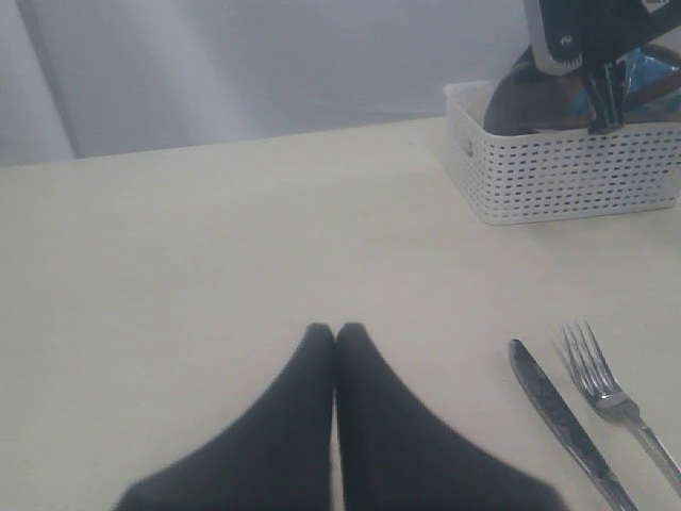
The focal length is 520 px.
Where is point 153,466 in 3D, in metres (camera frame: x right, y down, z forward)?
(-0.104, 0.132, 0.298)

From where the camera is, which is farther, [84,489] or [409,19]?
[409,19]

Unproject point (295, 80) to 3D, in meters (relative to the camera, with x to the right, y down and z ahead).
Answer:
(-0.057, -0.198, 0.687)

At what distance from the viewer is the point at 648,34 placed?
0.32 meters

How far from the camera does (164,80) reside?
67.2 centimetres

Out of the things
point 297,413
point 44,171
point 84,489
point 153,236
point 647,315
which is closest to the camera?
point 297,413

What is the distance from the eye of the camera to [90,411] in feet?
1.11

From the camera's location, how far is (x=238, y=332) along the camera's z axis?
38.7cm

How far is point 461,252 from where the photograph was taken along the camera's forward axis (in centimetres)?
45.0

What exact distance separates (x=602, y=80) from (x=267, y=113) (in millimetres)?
452

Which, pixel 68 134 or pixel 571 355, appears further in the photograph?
pixel 68 134

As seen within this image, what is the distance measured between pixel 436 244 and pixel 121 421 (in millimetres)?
280

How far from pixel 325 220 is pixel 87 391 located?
24.6 centimetres

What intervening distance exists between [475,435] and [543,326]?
0.11 metres

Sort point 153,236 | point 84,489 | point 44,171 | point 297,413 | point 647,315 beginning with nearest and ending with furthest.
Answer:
point 297,413 < point 84,489 < point 647,315 < point 153,236 < point 44,171

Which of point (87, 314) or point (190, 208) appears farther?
point (190, 208)

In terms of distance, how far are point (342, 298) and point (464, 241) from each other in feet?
0.42

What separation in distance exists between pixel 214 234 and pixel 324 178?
0.14 m

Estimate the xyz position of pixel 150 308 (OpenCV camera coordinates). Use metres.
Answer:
(-0.149, 0.060, 0.417)

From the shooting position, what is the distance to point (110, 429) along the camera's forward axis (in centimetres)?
32.8

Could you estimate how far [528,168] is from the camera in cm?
44.2

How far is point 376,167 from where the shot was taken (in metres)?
0.59

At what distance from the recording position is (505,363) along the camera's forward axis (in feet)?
1.15
